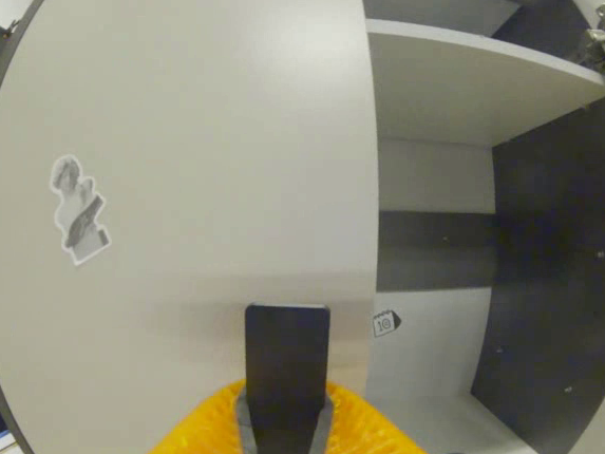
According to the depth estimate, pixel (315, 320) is 0.116 m from the camera.
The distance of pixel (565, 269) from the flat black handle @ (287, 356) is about 0.327 m.
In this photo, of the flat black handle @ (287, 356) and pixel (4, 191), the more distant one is pixel (4, 191).
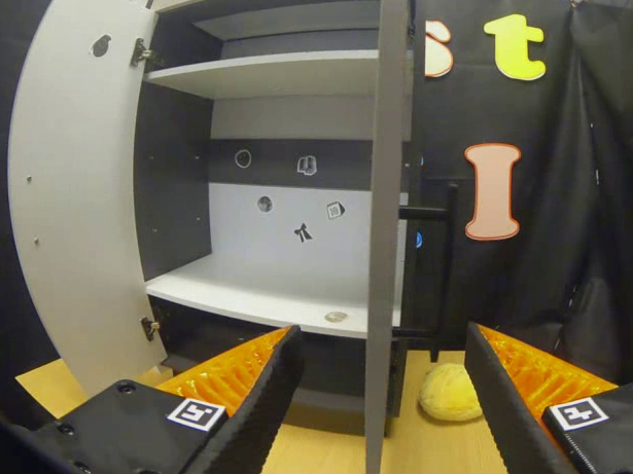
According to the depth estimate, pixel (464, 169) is 0.757 m from the camera.
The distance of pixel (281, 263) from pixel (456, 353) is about 0.583 m.
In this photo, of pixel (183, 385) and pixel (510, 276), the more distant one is pixel (510, 276).
